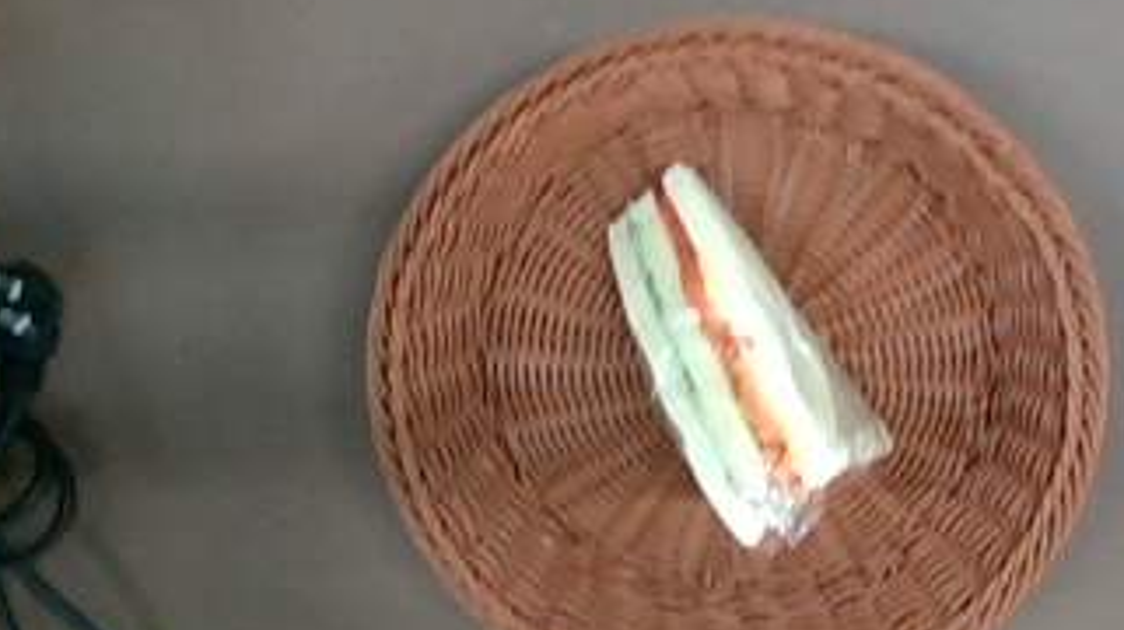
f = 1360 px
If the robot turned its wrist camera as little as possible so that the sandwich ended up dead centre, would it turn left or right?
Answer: Right.
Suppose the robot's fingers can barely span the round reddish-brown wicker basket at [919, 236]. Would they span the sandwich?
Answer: Yes.
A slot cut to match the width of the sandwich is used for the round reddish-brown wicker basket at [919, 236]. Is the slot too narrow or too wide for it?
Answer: Too narrow.
